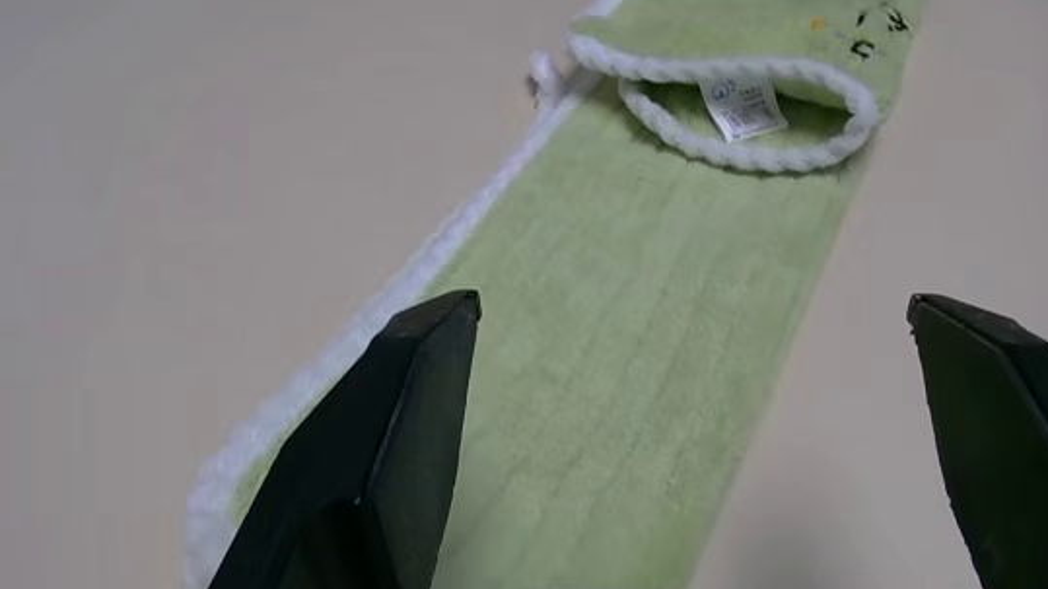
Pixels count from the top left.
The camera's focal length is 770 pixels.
Prompt: What does the small tag measure across in cm? Leave out the unit.
Response: 2.4

Prompt: Which is closest to the camera between the small tag and the green cloth located at [642, 273]?
Response: green cloth

